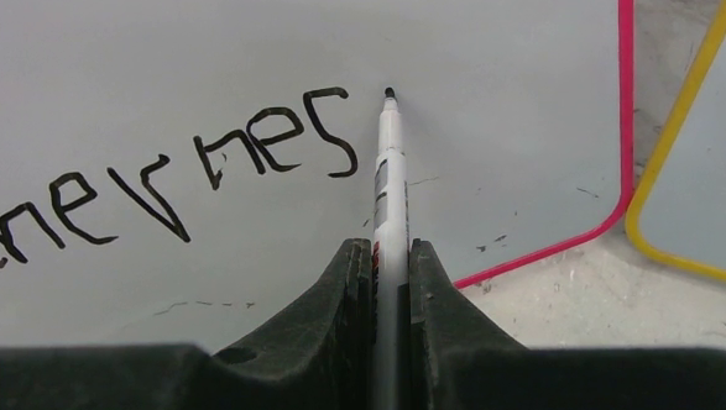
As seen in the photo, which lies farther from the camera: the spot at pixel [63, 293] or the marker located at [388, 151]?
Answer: The spot at pixel [63, 293] is deeper.
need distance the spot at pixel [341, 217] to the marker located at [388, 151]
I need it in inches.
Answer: Roughly 2.5 in.
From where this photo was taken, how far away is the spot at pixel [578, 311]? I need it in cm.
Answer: It's 28.0 cm away.
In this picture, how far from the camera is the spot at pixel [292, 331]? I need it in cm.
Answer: I'd estimate 8.6 cm.
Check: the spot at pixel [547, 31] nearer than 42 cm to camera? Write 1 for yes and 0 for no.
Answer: 1
